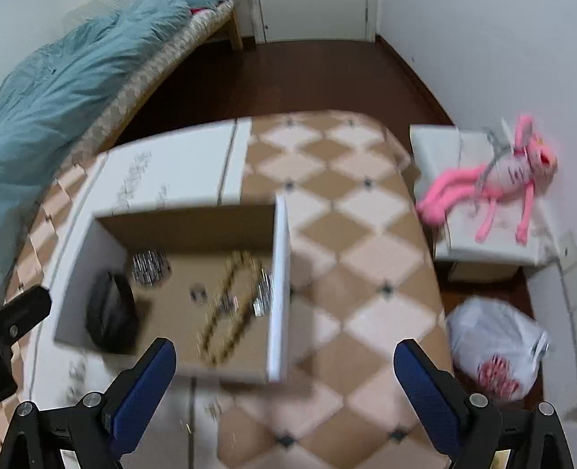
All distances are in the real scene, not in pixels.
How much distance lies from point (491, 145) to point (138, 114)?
1655 mm

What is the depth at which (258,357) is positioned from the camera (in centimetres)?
19.5

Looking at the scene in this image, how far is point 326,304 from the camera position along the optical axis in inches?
8.50

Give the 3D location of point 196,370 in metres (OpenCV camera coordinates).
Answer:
(-0.053, 0.077, 0.139)

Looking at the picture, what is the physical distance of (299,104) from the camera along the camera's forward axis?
3.857 feet

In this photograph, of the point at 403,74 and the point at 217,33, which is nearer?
the point at 403,74

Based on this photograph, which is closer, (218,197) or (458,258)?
(218,197)

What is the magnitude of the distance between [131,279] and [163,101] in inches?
59.11

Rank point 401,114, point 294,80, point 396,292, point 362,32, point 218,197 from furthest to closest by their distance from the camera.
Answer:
point 362,32
point 294,80
point 401,114
point 218,197
point 396,292

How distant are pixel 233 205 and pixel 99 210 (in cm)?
23.7

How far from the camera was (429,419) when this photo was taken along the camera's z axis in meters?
0.07

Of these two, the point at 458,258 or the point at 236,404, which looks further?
the point at 458,258

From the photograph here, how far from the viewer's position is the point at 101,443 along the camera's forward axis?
0.04 m

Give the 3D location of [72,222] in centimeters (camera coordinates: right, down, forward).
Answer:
(-30.0, -2.6, 30.0)

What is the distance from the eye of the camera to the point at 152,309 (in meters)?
0.22

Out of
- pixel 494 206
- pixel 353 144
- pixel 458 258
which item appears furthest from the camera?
pixel 494 206

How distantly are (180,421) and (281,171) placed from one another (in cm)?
26.5

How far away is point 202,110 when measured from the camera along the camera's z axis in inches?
48.57

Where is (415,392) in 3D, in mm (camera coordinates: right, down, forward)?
(46, 55, 79)

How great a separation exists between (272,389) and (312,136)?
28.9 centimetres

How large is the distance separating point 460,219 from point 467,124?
571 millimetres

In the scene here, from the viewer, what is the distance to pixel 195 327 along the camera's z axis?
0.21m

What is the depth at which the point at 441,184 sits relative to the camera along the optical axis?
0.57 m
